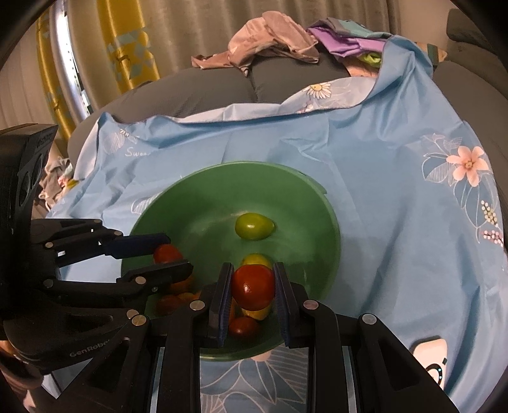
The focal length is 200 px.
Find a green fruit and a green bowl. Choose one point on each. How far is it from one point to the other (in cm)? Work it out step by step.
Green fruit: at (254, 226), depth ≈ 22.8 cm
Green bowl: at (304, 203), depth ≈ 19.8 cm
Gap across the image ≈ 5.8 cm
Depth gap = 22.8 - 19.8 = 3.0 cm
Total distance = √(gap across the image² + depth gap²) = √(5.8² + 3.0²) = 6.5 cm
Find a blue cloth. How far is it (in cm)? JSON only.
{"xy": [396, 222], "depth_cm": 22.0}
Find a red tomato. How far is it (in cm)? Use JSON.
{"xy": [253, 287], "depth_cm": 10.2}
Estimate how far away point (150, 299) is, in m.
0.166
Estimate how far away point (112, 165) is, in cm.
47.2
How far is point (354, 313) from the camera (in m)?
0.163
